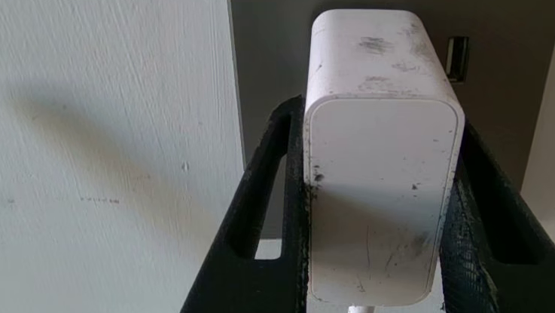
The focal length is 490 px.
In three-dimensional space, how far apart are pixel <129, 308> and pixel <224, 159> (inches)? 3.2 in
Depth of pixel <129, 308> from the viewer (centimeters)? 19.6 cm
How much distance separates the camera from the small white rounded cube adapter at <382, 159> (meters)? 0.095 m
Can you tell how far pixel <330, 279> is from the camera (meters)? 0.113 m
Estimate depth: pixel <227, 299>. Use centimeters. 7.3 cm
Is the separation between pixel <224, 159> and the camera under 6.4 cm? no
